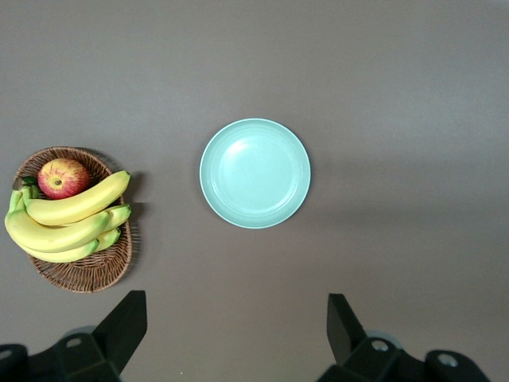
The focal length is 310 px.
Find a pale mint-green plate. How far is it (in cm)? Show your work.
Position in the image: (255, 169)
Edges: (255, 118), (255, 228)
Size in the image = 228 - 118 = 110 px
Physical size: about 19.7 cm
Depth = focal length * physical size / size in the image = 310 * 19.7 / 110 = 55.5 cm
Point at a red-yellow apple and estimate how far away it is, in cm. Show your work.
Position in the image: (62, 178)
Edges: (63, 158), (63, 197)
Size in the image = 197 - 158 = 39 px
Physical size: about 6.6 cm
Depth = focal length * physical size / size in the image = 310 * 6.6 / 39 = 52.5 cm
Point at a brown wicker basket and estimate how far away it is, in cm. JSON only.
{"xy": [89, 274], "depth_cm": 60.6}
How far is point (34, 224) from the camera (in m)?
0.509
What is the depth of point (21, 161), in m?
0.578
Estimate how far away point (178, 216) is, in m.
0.594
